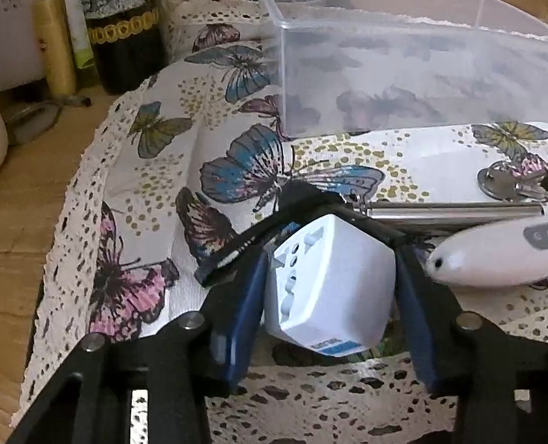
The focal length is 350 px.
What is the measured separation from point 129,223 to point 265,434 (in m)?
0.113

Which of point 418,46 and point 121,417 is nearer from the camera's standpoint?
point 121,417

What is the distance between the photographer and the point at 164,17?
0.282 m

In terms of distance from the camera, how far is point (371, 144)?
19.8 cm

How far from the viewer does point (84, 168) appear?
0.198 m

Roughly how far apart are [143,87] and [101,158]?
0.295 feet

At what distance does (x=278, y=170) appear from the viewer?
0.189 metres

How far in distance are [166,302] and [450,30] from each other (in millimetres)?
199

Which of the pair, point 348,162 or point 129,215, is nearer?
point 129,215

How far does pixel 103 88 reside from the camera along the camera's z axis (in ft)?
0.931

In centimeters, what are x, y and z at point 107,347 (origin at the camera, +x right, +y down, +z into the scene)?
(-4.2, 3.2, 7.5)

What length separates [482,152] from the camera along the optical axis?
193 millimetres

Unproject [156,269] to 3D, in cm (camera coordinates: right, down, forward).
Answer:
(-5.0, 2.1, 14.0)

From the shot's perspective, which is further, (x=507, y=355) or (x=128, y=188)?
(x=128, y=188)

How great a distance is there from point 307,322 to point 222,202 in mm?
100

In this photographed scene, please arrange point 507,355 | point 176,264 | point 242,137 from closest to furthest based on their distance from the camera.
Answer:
point 507,355 → point 176,264 → point 242,137

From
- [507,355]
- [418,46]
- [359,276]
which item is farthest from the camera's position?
[418,46]

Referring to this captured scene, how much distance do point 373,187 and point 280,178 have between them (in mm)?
50

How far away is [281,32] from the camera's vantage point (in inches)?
5.85

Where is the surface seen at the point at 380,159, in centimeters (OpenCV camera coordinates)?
(6.2, -3.6, 19.2)

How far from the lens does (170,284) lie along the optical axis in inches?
5.19

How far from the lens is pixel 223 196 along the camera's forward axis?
175 mm

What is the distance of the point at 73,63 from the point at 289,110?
0.244m
